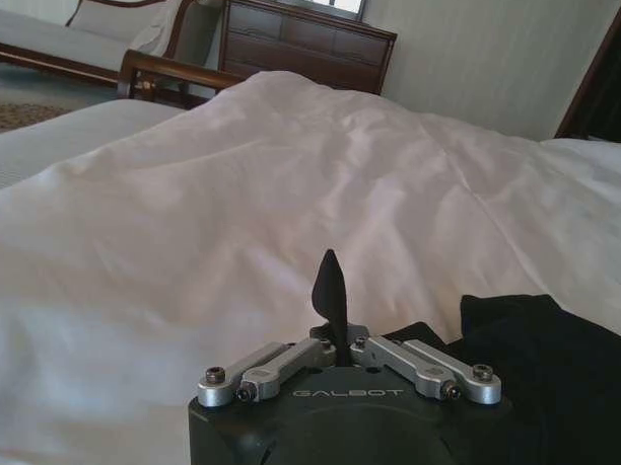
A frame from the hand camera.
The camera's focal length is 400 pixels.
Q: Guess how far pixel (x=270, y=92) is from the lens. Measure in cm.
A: 102.1 cm
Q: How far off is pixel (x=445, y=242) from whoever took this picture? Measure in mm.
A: 426 mm
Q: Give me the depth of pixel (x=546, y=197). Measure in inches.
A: 27.6 in
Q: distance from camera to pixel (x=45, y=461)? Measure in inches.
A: 6.1 in
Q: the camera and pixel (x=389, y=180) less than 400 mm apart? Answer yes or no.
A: no
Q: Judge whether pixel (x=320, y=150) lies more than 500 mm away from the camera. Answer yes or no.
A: yes
